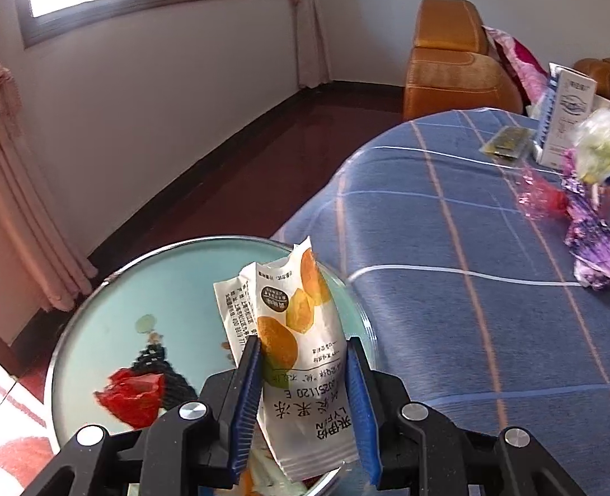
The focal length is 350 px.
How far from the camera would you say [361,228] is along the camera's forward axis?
0.847 feet

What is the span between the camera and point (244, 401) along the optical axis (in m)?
0.083

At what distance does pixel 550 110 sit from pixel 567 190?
0.480 feet

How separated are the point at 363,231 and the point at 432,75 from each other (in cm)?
103.6

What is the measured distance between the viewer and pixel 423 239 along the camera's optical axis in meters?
0.244

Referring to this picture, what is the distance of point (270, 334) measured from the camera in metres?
0.115

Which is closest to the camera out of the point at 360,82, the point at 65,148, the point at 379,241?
the point at 379,241

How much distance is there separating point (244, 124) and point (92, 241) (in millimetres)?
1127

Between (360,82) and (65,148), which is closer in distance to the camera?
(65,148)

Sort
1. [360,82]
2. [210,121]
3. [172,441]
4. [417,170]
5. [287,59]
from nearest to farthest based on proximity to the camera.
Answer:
[172,441] < [417,170] < [210,121] < [287,59] < [360,82]

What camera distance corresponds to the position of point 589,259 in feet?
0.647

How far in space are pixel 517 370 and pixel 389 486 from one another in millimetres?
134

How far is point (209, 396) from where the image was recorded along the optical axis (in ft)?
0.274

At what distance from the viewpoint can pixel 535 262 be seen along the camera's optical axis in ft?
0.748

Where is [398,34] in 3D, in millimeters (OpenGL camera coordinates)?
(686, 1580, -2133)

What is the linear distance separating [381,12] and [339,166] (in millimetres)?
1424

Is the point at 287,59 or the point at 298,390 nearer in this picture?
the point at 298,390

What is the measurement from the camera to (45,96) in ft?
2.469

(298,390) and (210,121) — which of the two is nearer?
(298,390)

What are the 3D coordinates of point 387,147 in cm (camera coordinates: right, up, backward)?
(9.0, 11.0, -36.1)

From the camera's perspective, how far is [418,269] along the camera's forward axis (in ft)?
0.718

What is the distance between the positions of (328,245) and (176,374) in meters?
0.176

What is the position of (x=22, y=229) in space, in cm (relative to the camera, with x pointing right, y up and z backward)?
(-74.5, 5.8, -68.5)
